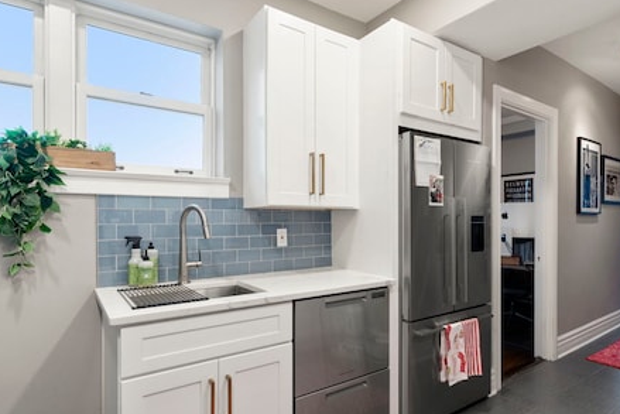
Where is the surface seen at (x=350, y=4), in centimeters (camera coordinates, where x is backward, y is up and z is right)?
(-276, 143, 31)

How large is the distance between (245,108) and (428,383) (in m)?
2.02

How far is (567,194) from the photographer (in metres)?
3.39

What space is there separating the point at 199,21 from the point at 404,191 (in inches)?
61.3

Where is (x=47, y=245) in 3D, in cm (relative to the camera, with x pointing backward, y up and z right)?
(-192, -19, -123)

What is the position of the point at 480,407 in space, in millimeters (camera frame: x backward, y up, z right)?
(-2457, -1374, 1176)

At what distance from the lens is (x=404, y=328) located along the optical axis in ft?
7.16

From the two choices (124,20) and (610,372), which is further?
(610,372)

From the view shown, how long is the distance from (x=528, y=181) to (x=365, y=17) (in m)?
2.84

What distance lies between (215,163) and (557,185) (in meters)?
2.89

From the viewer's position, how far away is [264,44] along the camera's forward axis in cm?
218

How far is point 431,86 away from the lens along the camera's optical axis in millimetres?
2379

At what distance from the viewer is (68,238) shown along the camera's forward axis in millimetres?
1962

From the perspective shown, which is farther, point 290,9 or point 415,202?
point 290,9

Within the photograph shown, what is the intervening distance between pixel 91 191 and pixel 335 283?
132 cm

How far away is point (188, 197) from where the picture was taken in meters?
2.24

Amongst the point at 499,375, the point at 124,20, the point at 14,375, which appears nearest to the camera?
the point at 14,375

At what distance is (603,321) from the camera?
3793 millimetres

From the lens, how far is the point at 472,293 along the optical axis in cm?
242

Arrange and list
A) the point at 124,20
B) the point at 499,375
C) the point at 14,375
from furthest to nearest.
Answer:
the point at 499,375 → the point at 124,20 → the point at 14,375

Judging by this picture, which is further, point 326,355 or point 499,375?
point 499,375

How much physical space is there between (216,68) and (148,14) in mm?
437

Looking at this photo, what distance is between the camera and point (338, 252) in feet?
8.80
